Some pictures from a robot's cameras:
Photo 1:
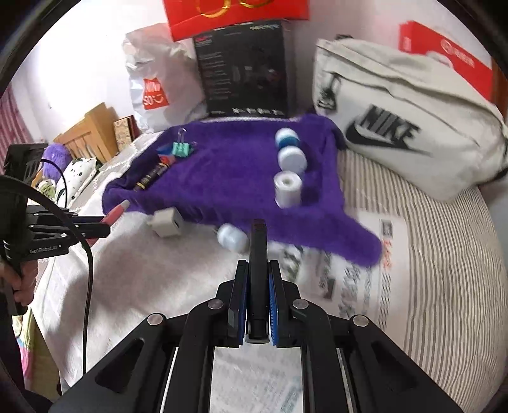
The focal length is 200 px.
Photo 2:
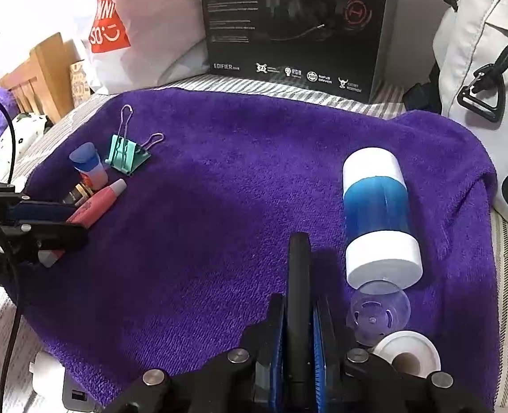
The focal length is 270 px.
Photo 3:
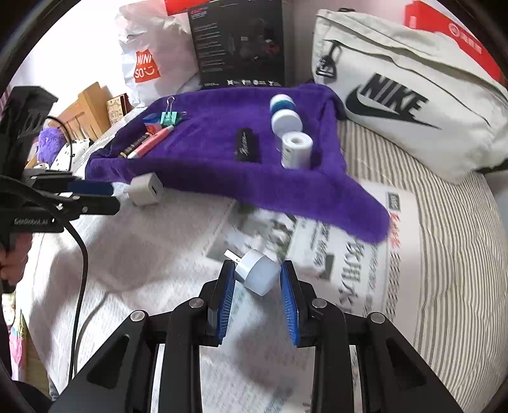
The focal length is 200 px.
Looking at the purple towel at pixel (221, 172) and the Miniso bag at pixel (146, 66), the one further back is the Miniso bag.
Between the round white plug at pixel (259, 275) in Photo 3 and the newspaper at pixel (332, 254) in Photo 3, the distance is 68 mm.
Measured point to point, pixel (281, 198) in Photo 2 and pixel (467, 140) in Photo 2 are 132 mm apart.
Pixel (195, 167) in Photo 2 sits 202 mm from the camera.
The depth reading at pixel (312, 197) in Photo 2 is 167 mm.
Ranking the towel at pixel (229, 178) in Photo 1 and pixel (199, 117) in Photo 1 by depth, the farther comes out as pixel (199, 117) in Photo 1.
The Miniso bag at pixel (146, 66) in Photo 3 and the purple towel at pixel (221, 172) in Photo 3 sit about 390 mm from each other.
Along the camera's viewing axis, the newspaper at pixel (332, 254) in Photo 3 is 141 mm out.
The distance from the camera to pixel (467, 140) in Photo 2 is 136 mm.
